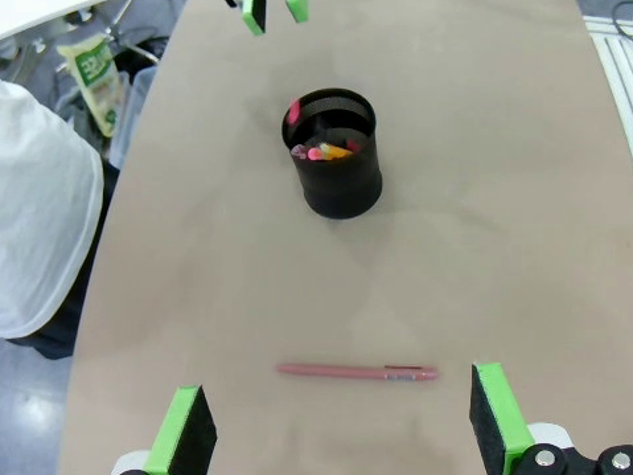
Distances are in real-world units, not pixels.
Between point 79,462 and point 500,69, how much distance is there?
648mm

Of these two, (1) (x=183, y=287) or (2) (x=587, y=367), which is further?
(1) (x=183, y=287)

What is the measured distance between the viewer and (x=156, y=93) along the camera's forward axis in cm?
61.5

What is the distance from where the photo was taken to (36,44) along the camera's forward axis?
94.84 inches

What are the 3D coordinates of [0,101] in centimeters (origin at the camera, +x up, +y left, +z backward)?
(18.1, 41.4, -51.6)

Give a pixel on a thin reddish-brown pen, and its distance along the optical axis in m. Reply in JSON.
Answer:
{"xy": [358, 373], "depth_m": 0.406}

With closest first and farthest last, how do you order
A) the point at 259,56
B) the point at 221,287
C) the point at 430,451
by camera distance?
the point at 430,451 → the point at 221,287 → the point at 259,56

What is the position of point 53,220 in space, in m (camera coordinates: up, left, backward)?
(0.027, 0.365, -0.598)

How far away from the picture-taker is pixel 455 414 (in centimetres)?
37.7

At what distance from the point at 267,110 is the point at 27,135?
0.329 meters

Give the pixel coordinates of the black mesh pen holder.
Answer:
(335, 180)

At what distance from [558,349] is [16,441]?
181.5 centimetres

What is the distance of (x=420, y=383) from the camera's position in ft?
1.296

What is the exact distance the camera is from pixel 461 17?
579 millimetres

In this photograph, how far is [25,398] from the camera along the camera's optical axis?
4.885 feet

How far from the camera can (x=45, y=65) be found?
2.316m

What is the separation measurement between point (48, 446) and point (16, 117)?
135.0cm

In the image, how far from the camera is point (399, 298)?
43.2 cm
